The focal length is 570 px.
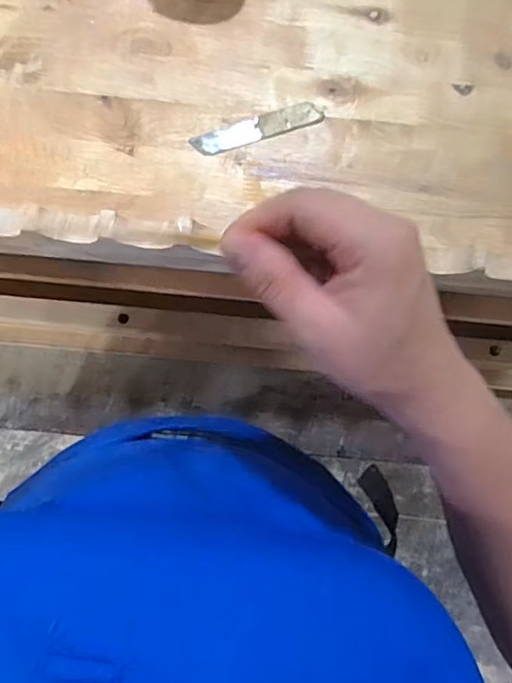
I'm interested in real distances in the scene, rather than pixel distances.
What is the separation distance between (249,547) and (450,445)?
110mm

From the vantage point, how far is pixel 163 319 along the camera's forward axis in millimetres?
524

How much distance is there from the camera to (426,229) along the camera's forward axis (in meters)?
0.412

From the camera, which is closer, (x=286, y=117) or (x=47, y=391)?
(x=286, y=117)

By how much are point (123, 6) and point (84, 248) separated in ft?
0.666

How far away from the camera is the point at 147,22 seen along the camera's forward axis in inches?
17.22

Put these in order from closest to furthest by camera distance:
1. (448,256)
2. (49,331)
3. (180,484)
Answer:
(180,484)
(448,256)
(49,331)

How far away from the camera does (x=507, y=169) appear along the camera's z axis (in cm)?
41.8

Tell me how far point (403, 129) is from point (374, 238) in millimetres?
248

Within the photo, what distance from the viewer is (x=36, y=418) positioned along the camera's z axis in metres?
0.594

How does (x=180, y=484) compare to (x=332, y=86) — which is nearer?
(x=180, y=484)

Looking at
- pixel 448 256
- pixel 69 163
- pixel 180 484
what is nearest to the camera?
pixel 180 484

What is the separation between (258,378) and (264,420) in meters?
0.043

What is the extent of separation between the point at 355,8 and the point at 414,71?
73 millimetres

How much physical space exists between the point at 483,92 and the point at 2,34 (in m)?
0.384

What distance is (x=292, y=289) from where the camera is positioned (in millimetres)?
233

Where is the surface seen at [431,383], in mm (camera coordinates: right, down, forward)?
(75, 17, 244)

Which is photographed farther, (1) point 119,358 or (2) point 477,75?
(1) point 119,358

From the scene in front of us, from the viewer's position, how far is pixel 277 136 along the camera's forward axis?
0.425 metres

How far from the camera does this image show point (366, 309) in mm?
224

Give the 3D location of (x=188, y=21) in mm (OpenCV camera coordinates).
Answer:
(-55, -259, 437)

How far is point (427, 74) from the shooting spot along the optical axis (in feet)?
1.410

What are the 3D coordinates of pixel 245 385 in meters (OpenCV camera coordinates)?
(-0.010, 0.043, 0.592)
